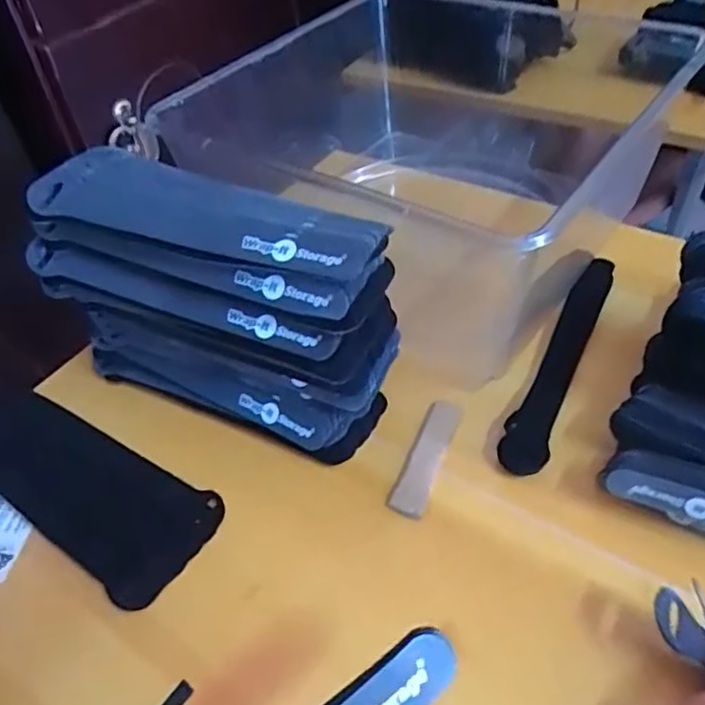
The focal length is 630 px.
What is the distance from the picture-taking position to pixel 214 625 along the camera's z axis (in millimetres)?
333

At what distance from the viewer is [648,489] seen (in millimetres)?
332

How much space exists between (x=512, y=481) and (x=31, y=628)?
282 mm

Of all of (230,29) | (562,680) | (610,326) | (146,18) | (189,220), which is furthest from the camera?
(230,29)

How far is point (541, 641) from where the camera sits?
314mm

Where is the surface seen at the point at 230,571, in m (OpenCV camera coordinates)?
(-0.068, 0.123, 0.353)

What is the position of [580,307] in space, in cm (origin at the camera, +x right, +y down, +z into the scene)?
(16.9, -3.4, 46.8)

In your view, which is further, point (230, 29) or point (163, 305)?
point (230, 29)

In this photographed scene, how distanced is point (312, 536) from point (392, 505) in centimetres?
5.0

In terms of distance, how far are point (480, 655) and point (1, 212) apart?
555 mm

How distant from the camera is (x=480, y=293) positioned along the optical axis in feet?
1.59

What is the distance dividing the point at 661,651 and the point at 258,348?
25.7cm

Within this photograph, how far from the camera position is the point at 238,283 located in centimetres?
34.1

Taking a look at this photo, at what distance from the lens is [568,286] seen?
0.48 metres

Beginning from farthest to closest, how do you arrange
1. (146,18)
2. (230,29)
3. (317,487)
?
(230,29), (146,18), (317,487)

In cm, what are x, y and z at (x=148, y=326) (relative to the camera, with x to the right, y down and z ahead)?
(-12.9, -1.7, 39.9)

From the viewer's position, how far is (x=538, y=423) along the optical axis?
0.40 m

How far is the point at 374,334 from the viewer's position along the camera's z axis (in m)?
0.36

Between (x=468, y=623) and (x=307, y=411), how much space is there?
0.15 m

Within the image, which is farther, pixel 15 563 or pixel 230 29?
pixel 230 29

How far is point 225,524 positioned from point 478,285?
261 mm

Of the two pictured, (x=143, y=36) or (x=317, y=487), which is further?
(x=143, y=36)

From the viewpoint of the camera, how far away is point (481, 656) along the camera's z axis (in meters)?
0.31
